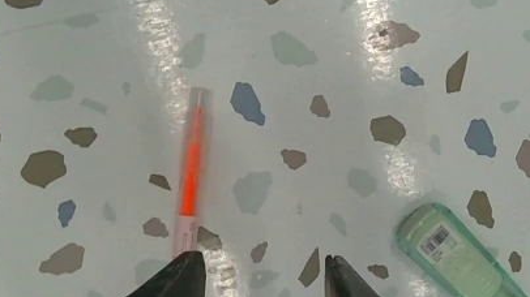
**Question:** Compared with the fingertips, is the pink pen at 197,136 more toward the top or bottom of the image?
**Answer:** top

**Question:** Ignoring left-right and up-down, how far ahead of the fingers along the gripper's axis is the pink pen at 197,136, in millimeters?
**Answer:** 76

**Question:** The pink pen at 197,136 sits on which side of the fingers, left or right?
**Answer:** left

